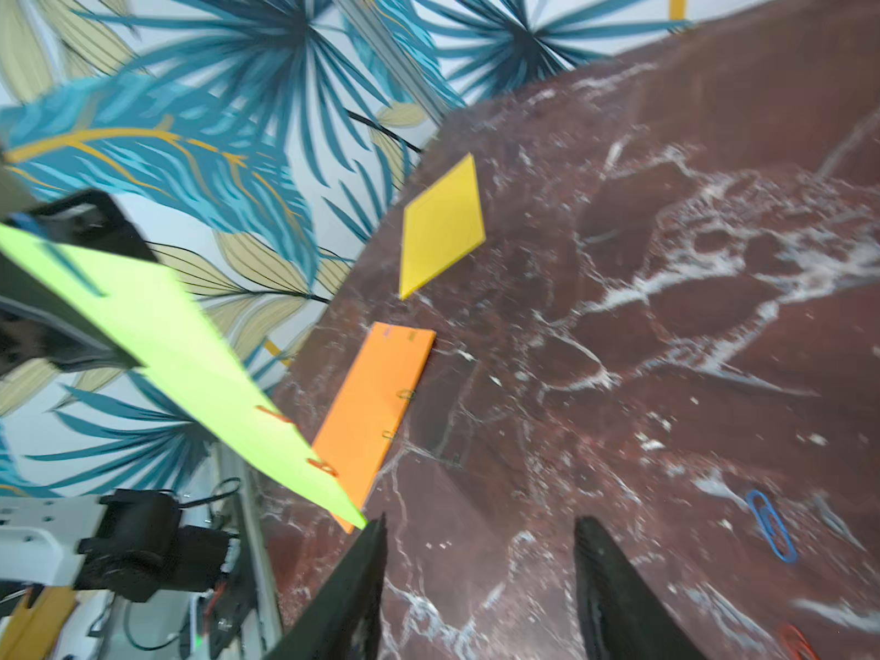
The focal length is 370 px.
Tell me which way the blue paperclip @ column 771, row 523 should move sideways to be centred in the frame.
Left

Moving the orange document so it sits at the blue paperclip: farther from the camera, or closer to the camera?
Closer

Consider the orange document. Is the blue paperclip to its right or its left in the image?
Right

